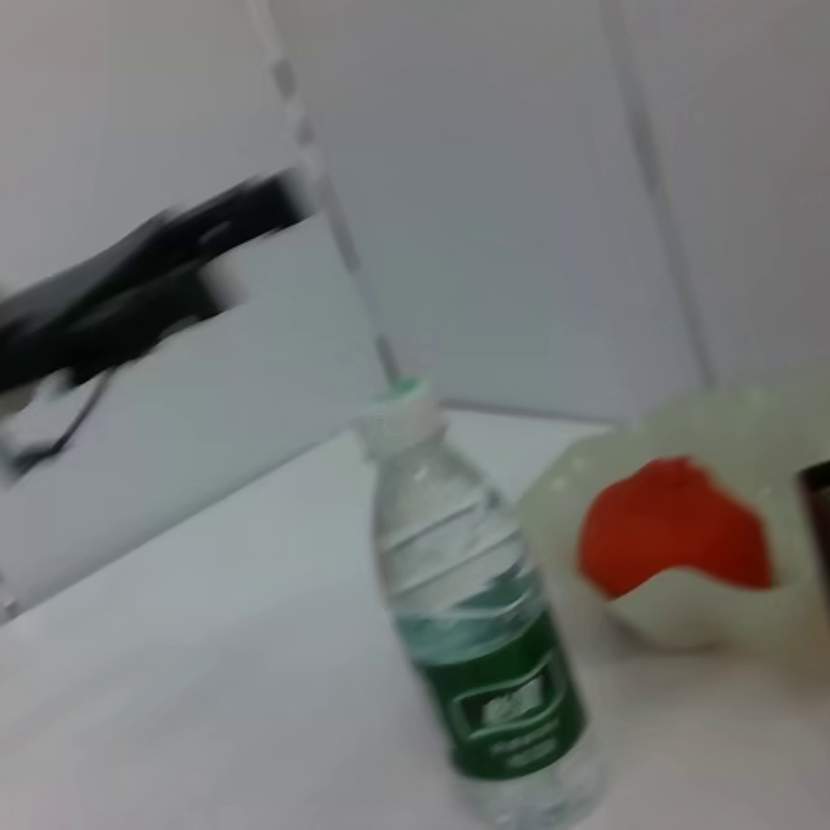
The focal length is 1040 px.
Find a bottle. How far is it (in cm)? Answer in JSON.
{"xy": [460, 583], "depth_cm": 38.1}
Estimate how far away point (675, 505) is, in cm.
48.3
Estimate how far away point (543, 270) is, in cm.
74.7
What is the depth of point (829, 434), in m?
0.549
